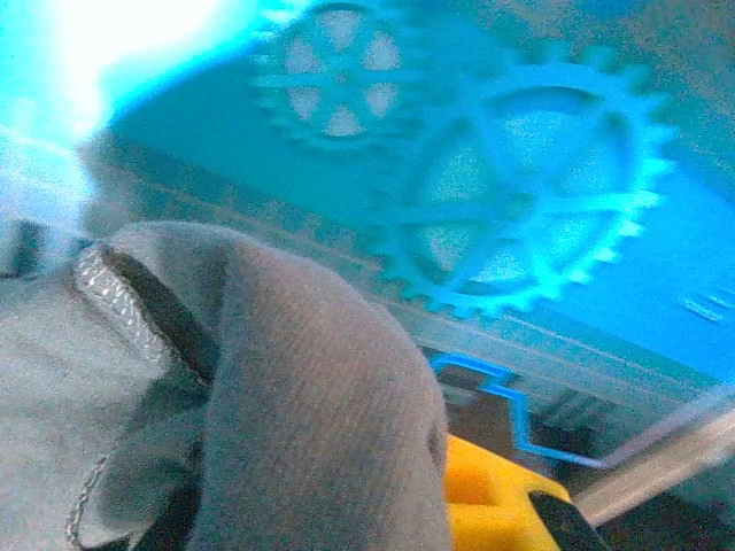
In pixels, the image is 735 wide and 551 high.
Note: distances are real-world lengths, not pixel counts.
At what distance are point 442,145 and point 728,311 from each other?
471mm

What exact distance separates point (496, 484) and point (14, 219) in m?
0.438

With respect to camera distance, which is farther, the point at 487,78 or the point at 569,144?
the point at 569,144

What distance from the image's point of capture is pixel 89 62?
0.985 ft

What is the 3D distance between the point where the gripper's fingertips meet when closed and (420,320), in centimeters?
41.9

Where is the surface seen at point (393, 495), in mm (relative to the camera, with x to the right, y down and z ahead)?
(4, 30, 61)

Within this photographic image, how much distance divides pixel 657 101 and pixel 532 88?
115 millimetres

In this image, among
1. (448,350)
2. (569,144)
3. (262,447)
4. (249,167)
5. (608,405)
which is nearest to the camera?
(262,447)

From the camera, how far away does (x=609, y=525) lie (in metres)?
0.851

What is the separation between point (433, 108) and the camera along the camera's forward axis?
353 millimetres

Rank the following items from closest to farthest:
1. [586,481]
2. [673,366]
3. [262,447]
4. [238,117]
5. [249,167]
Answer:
[262,447], [238,117], [249,167], [673,366], [586,481]

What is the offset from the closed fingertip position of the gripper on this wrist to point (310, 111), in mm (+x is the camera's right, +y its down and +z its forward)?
(-45, -159, 248)

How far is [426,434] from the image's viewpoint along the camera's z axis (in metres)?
0.073

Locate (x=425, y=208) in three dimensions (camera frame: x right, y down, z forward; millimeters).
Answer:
(53, -61, 412)

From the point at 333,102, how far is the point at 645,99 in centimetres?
26.2

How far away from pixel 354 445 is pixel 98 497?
0.328ft

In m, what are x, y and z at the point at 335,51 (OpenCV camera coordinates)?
(-0.022, -0.159, 0.316)

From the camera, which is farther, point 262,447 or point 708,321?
point 708,321

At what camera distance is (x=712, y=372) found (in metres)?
0.653

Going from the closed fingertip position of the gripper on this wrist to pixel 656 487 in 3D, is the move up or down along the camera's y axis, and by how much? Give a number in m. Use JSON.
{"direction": "down", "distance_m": 0.348}

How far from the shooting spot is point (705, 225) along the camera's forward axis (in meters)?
0.468

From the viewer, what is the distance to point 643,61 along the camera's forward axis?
1.148ft

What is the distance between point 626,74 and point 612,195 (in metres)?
0.117

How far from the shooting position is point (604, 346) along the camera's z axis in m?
0.582

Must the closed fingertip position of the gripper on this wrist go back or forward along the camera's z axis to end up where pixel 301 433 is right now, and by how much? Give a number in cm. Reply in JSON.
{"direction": "back", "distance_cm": 2.8}

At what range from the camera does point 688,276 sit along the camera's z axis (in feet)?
1.688

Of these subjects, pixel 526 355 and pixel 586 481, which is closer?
pixel 526 355
